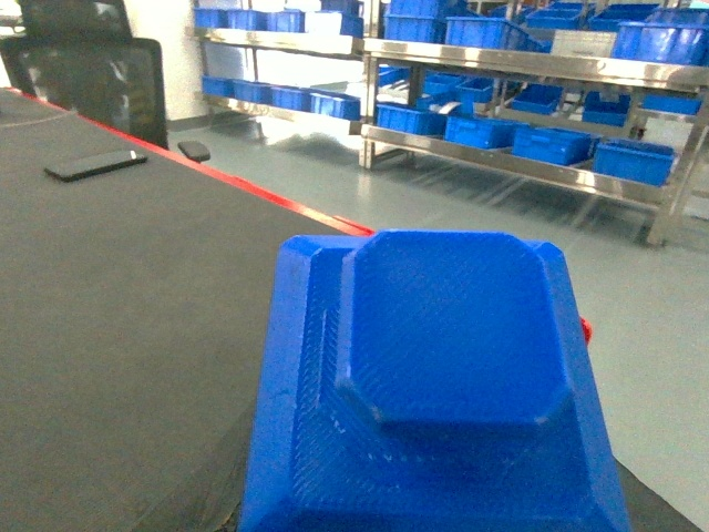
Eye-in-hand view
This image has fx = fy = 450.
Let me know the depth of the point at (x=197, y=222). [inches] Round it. 27 in
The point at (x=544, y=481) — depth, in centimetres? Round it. 6 cm
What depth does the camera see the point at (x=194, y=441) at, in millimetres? 331 mm
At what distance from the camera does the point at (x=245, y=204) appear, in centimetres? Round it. 74 cm
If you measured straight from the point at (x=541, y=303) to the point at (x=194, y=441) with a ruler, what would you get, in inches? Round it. 13 in
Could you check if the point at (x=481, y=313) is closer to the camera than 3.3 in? yes
